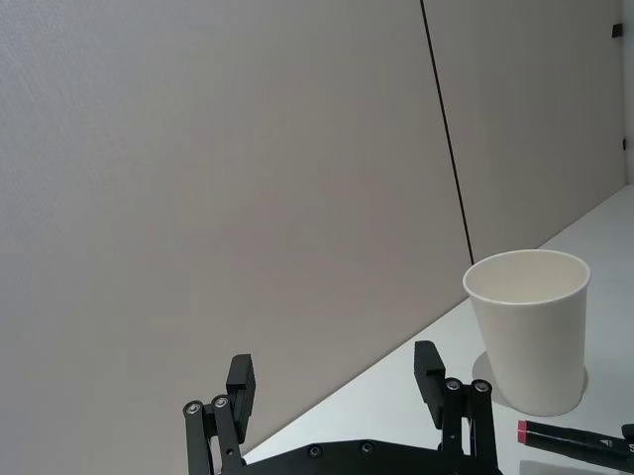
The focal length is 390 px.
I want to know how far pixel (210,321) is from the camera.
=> 33.6 cm
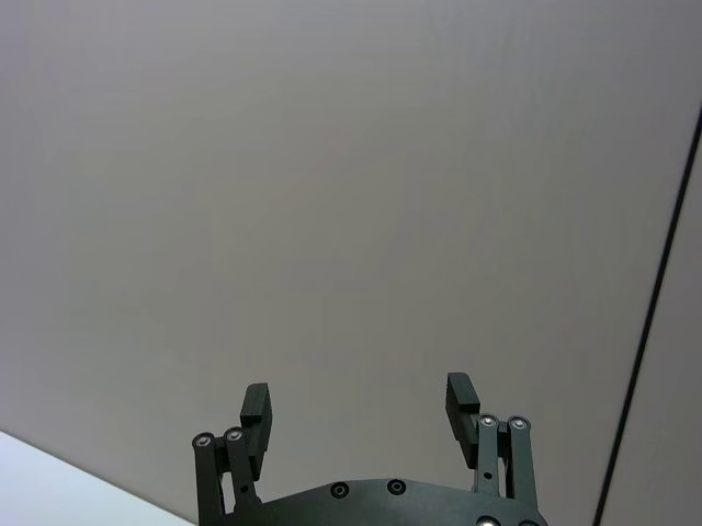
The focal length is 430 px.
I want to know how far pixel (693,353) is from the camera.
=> 25.8 cm
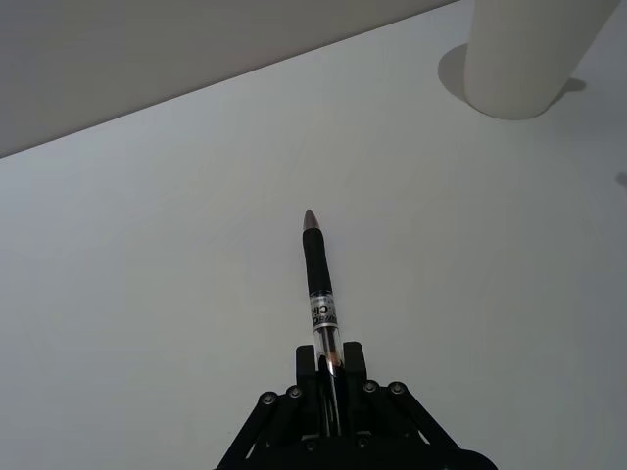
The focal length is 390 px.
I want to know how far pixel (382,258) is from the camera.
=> 20.5 cm
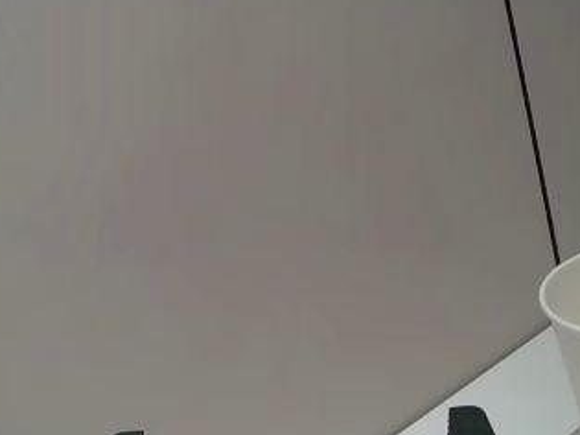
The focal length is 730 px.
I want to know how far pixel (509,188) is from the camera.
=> 47.2 cm
